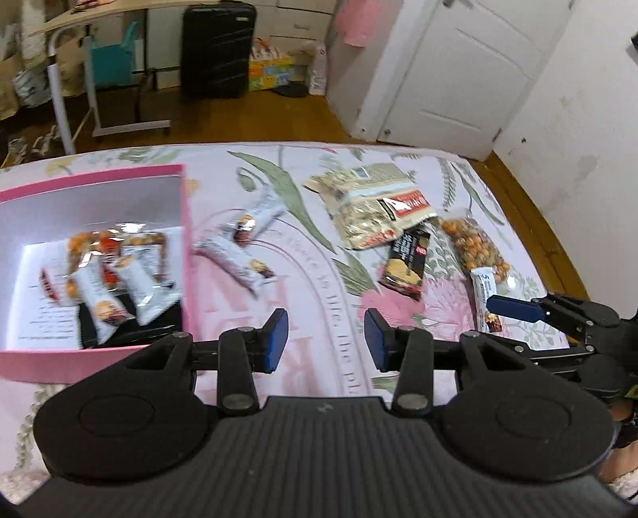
Is the spot at pixel [420, 32] farther from the camera than the open pink cardboard box seen at [186, 223]? Yes or no?
yes
In this photo, does the dark biscuit packet seen at [405, 259] lie less than 59 centimetres from the point the shot was taken from? Yes or no?
yes
Who's closer to the camera, the red label seen at [412, 202] or the spot at pixel [532, 152]?
the red label seen at [412, 202]
